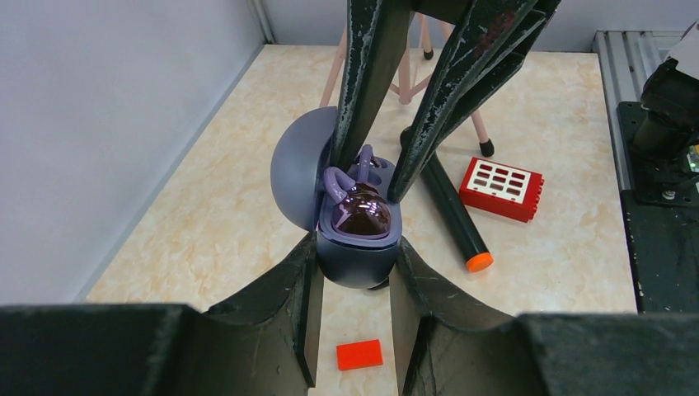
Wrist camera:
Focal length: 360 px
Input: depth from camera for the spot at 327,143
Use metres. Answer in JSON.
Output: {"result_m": 0.120}
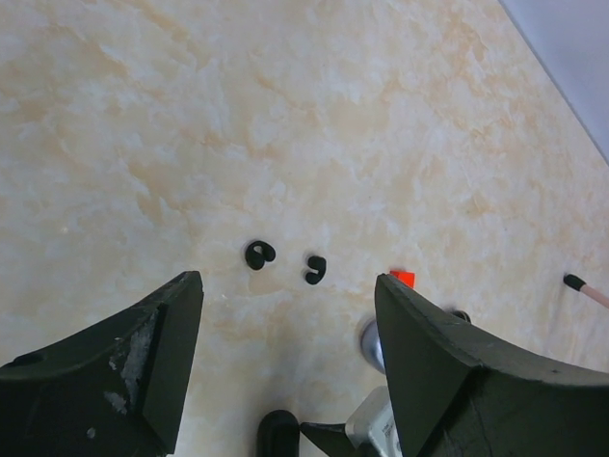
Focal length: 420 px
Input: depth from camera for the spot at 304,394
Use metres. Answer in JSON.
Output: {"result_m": 0.393}
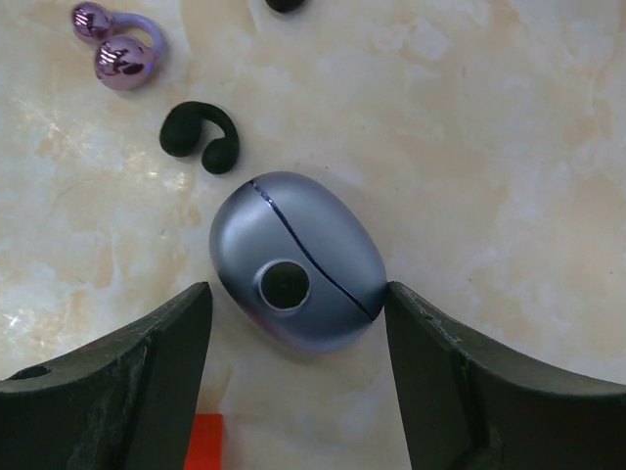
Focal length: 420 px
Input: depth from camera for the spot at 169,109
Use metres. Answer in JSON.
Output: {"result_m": 0.148}
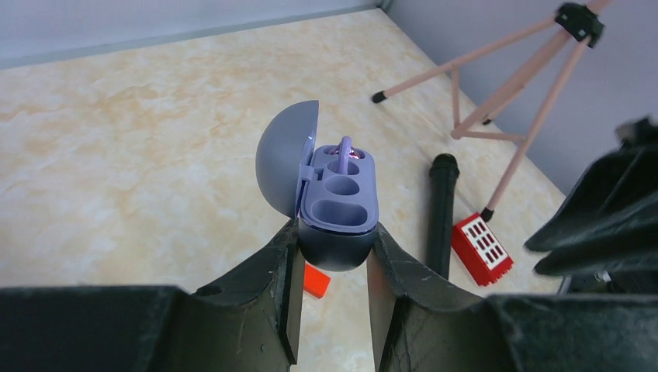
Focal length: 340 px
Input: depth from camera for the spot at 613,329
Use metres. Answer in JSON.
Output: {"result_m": 0.031}
